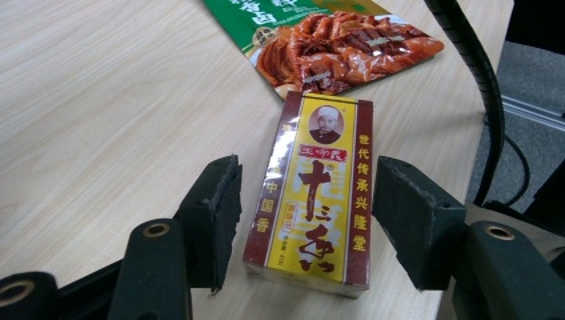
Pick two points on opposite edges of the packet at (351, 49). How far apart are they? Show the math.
Physical size ~ 18.2 cm
Edges: (240, 49), (441, 49)
Size in the image = 441 - 240 = 201 px
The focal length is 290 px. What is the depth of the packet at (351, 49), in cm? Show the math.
Depth = focal length * physical size / size in the image = 290 * 18.2 / 201 = 26.3 cm
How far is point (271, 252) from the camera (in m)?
0.134
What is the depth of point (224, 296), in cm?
14.7
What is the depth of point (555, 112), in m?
1.176
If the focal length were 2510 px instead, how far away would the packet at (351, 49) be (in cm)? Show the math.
Depth = focal length * physical size / size in the image = 2510 * 18.2 / 201 = 227.3 cm
